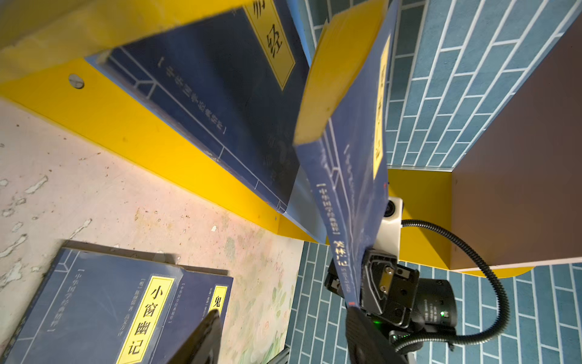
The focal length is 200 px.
If a lamp at the camera lit two equally pale objects, which would get less light, the yellow title label at (219, 294) or the book at (114, 308)?
(A) the book
(B) the yellow title label
(B)
If this image had been mistakenly mirrored left-to-right, on which side of the book at (114, 308) would the yellow title label at (219, 294) appear, left or right?
(A) right
(B) left
(B)
Seen from the camera, does reaching the yellow title label at (219, 294) from its right put the hand between the book at (114, 308) and the yellow title label at (219, 294)?
(A) no
(B) yes
(A)
